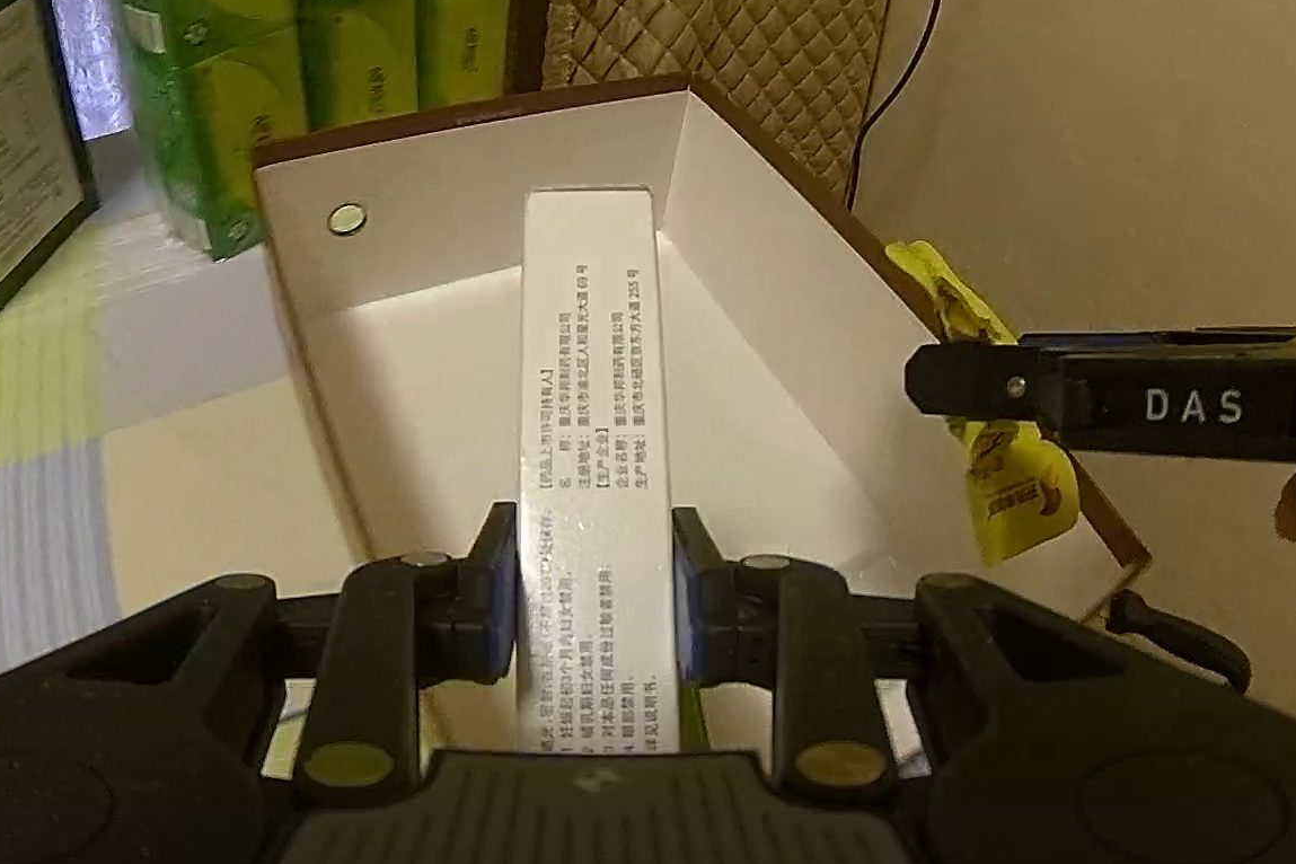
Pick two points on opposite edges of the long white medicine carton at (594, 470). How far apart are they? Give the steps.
True size ≈ 2.5 cm
Endpoints: (519, 474), (668, 468)
Size in the image = sqrt((668 - 519)^2 + (474 - 468)^2) = 149 px
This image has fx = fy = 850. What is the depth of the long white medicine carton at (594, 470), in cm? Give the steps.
Depth = focal length * true size / size in the image = 850 * 2.5 / 149 = 14.3 cm
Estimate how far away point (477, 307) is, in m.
0.468
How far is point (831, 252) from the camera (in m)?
0.390
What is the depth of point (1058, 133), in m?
0.689
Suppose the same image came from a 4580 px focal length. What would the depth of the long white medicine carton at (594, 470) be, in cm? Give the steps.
Depth = focal length * true size / size in the image = 4580 * 2.5 / 149 = 76.8 cm
